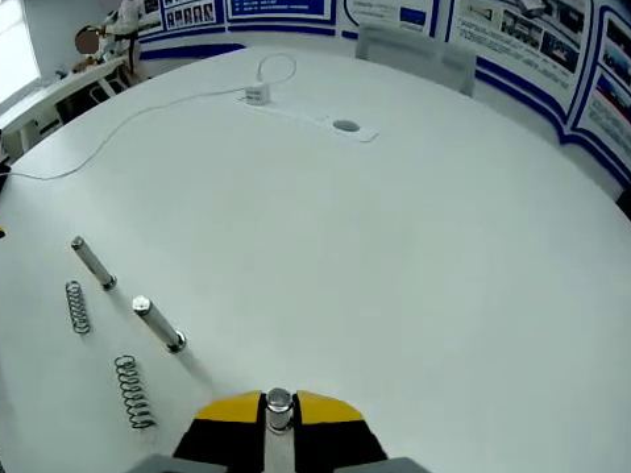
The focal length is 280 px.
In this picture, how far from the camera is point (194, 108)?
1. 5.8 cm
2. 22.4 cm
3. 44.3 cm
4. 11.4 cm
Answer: 3. 44.3 cm
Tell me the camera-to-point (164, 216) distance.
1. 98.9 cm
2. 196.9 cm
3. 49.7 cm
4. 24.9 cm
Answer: 4. 24.9 cm
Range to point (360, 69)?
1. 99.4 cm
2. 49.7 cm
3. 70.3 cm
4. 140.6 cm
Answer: 3. 70.3 cm
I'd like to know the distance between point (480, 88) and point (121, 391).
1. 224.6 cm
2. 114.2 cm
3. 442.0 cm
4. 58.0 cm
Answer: 1. 224.6 cm
